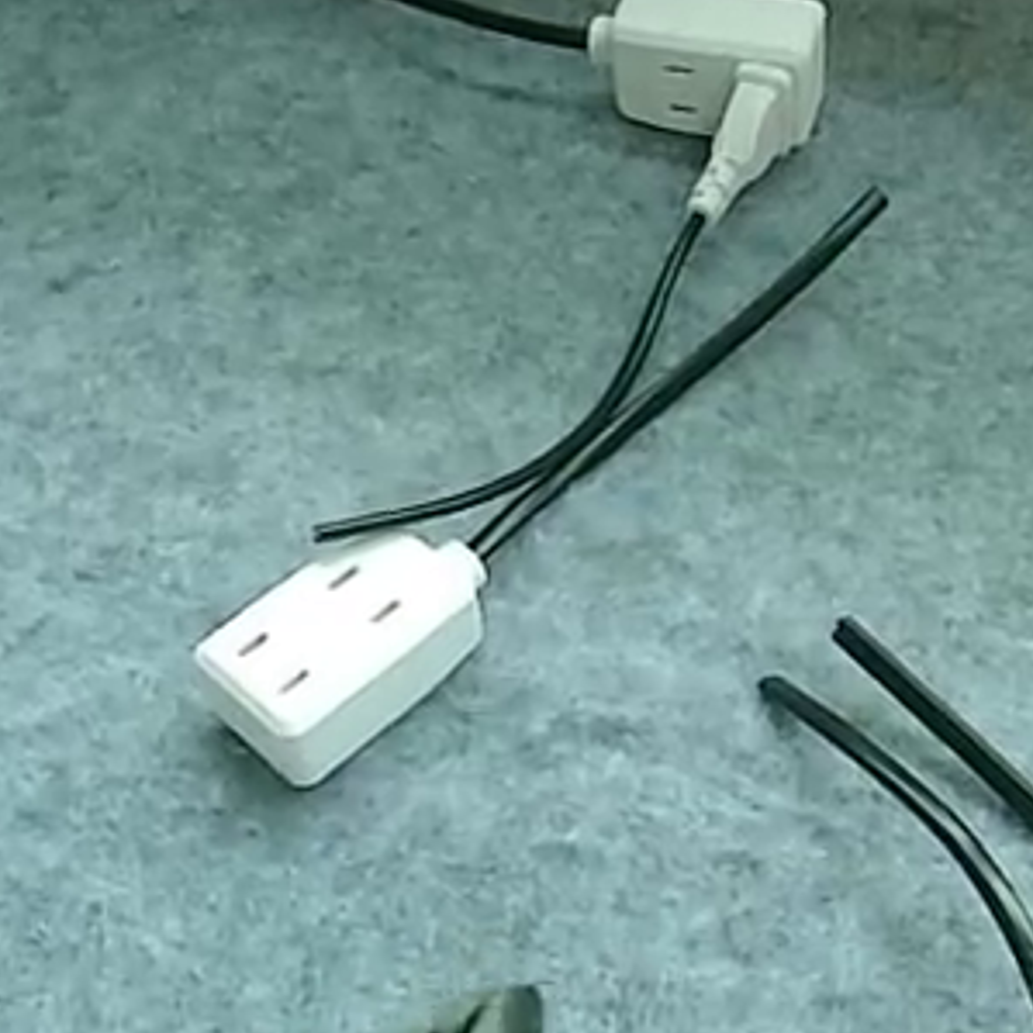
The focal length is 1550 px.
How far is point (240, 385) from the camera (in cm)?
34.9
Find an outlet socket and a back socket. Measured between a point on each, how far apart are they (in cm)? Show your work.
Outlet socket: at (340, 654), depth: about 28.8 cm
Back socket: at (709, 60), depth: about 36.6 cm
Gap in the image plane: about 16.0 cm
Depth gap = 36.6 - 28.8 = 7.8 cm
Total distance = sqrt(gap in the image plane^2 + depth gap^2) = sqrt(16.0^2 + 7.8^2) = 17.8 cm
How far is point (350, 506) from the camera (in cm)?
32.9
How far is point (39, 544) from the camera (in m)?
0.33
